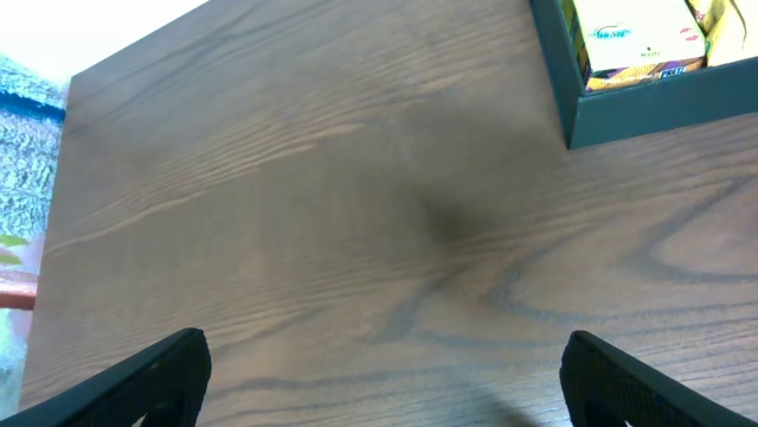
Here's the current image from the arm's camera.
[request] Moving forward 110 mm along where it's aimed, does the hand stay short of the box at column 704, row 95?
A. No
B. Yes
[reply] B.
[request] Tell me how to nudge the arm so it's aiming right at the box at column 704, row 95.
A. left 234 mm; up 28 mm
B. right 234 mm; up 28 mm
C. right 234 mm; down 28 mm
D. left 234 mm; down 28 mm
[reply] B.
